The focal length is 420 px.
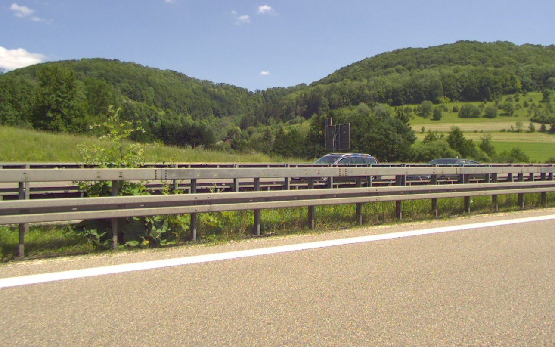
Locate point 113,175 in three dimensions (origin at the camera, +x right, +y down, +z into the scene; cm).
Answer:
(-254, 4, 636)

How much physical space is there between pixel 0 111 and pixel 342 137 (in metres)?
40.4

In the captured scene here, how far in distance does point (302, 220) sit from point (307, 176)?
0.87 m

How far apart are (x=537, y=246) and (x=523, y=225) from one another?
2.16 meters

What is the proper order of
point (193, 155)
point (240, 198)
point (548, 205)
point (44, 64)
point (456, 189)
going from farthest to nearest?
point (44, 64) > point (193, 155) > point (548, 205) > point (456, 189) > point (240, 198)

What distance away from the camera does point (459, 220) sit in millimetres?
9574

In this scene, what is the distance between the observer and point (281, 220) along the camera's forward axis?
28.3ft

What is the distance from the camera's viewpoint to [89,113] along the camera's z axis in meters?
60.1

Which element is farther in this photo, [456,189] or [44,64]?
[44,64]

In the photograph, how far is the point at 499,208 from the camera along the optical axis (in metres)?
12.5

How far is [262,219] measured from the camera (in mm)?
8531

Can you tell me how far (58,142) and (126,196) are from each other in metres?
23.8

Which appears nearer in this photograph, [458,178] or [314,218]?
[314,218]

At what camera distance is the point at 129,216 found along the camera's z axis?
702cm

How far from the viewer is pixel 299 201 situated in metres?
8.19

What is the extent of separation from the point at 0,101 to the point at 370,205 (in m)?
52.3

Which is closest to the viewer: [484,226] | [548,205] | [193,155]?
[484,226]

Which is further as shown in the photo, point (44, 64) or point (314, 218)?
point (44, 64)

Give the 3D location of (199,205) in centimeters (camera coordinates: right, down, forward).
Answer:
(-131, 52, 702)

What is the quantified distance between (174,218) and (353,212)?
4.17 m

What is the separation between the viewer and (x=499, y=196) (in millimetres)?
13962

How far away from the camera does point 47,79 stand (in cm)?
5451

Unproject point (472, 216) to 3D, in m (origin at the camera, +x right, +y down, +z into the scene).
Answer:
(4.41, 0.91, 10.14)
